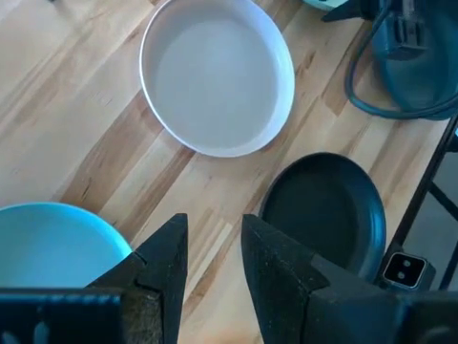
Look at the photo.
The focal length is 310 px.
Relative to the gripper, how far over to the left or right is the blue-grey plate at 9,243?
left: 17.3 cm
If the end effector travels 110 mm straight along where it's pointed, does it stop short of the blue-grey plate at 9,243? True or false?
true
